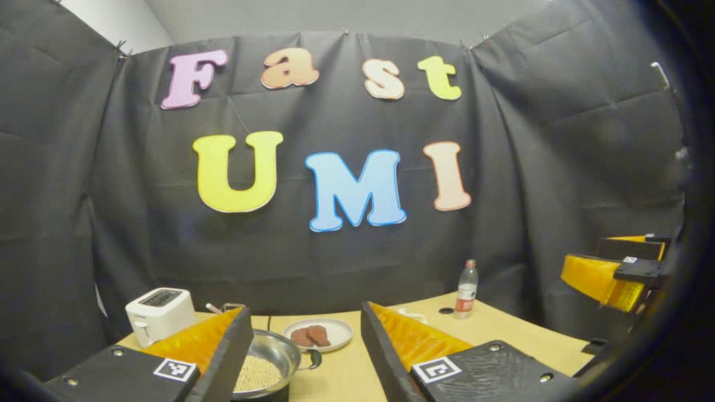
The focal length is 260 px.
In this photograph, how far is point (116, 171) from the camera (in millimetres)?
720

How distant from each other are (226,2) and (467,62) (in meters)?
2.361

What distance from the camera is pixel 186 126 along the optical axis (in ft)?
2.787

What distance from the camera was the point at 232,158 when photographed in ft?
2.954

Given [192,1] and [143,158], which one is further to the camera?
[192,1]

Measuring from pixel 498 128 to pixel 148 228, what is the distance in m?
1.719

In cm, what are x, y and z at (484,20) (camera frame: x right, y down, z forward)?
(164.2, -225.2, 202.3)

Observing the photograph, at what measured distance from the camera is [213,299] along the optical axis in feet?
2.774

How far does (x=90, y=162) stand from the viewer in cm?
64.2

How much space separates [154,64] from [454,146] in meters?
1.583

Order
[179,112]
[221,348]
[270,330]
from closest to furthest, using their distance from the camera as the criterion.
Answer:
[221,348] < [270,330] < [179,112]

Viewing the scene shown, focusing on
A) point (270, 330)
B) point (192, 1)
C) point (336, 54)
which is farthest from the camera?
point (192, 1)

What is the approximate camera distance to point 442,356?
3.47 inches

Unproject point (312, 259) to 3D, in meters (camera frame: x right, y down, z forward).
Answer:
(-0.166, 0.258, 0.966)

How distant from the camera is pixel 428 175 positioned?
1105 mm

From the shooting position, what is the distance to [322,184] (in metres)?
0.980

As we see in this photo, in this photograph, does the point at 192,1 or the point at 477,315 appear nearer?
the point at 477,315

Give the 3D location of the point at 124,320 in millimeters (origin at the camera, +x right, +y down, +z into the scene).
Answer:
(-965, 652, 663)

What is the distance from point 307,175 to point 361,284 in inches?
21.39

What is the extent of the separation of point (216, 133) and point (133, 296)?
0.887 m

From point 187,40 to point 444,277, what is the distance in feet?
11.354

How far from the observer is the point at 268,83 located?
0.984 metres
